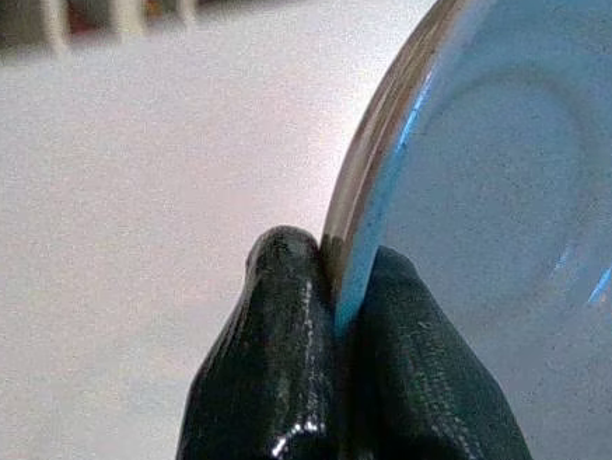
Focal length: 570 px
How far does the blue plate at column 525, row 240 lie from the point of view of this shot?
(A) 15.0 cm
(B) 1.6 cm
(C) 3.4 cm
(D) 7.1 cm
A
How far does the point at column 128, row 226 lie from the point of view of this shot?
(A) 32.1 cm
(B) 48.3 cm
A
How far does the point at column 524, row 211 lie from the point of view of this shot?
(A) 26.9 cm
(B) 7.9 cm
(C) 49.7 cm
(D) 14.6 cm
D
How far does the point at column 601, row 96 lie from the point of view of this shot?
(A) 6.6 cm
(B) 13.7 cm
B
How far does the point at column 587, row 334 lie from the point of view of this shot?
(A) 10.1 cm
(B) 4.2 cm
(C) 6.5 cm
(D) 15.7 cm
D
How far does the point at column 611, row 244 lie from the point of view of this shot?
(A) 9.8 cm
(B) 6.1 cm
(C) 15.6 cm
C
